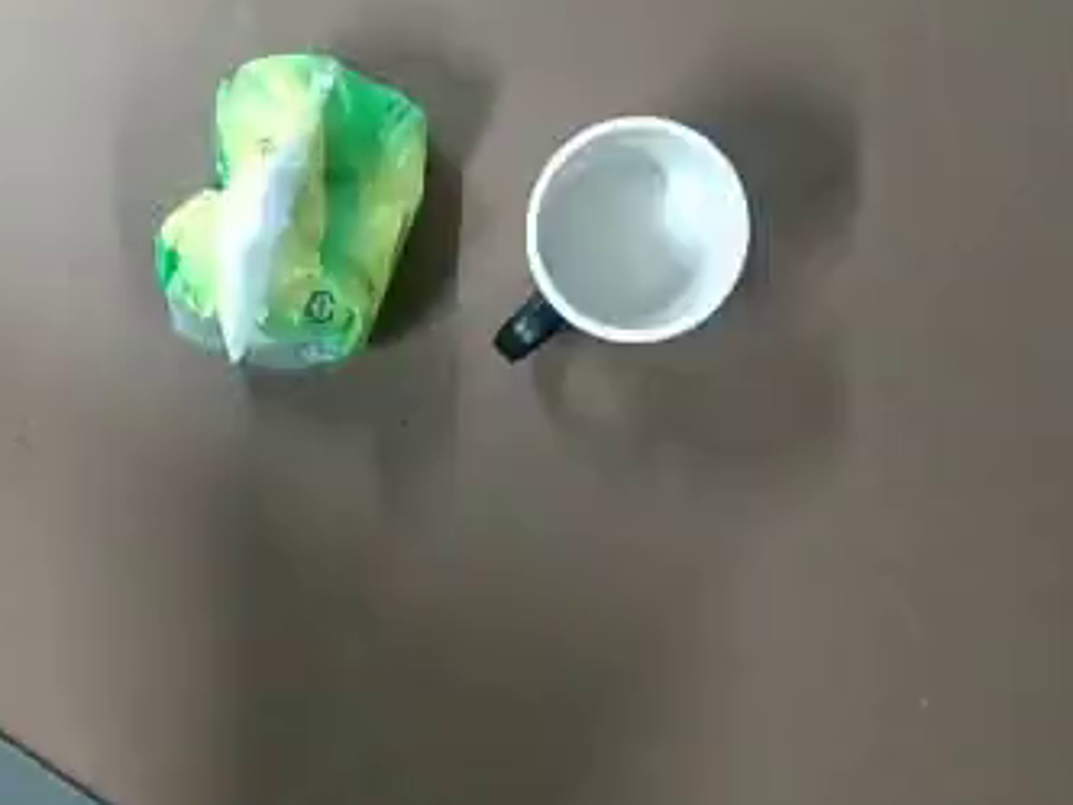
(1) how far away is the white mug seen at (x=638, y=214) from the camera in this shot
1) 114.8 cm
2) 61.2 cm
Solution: 2
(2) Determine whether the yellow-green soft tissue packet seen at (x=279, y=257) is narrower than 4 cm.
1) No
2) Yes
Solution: 1
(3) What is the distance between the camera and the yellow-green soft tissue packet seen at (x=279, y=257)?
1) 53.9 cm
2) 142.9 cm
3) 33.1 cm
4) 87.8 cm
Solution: 1
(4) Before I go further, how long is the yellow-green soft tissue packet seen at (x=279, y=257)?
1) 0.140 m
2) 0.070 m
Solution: 1
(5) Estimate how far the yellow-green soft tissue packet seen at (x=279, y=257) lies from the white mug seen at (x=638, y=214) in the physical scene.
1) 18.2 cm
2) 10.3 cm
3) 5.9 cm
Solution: 1
